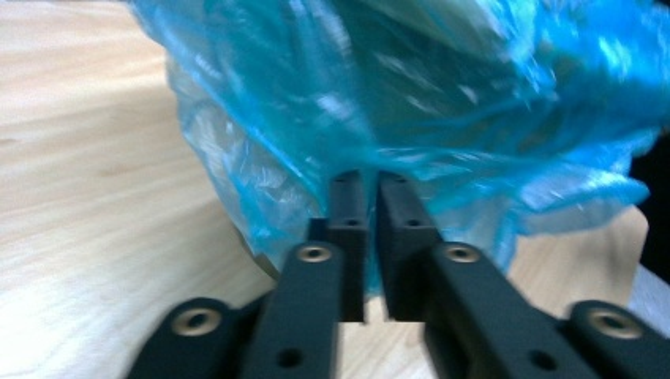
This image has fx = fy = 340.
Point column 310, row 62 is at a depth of 10.1 cm.
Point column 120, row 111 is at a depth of 28.8 cm.
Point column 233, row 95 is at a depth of 11.5 cm.
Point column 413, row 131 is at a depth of 11.8 cm.
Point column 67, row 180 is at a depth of 23.3 cm.
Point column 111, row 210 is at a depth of 23.0 cm.
